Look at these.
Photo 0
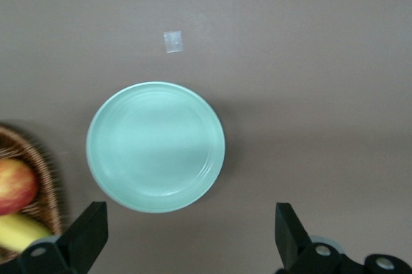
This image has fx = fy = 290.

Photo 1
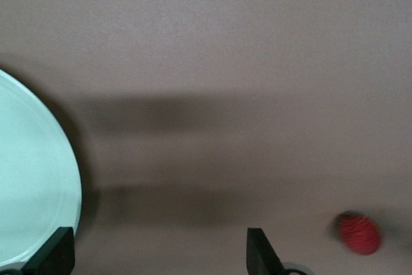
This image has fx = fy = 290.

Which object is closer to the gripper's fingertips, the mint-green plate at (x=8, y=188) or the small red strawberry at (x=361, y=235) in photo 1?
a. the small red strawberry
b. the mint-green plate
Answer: b
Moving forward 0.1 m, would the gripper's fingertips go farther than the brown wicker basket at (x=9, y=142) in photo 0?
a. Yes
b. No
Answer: b
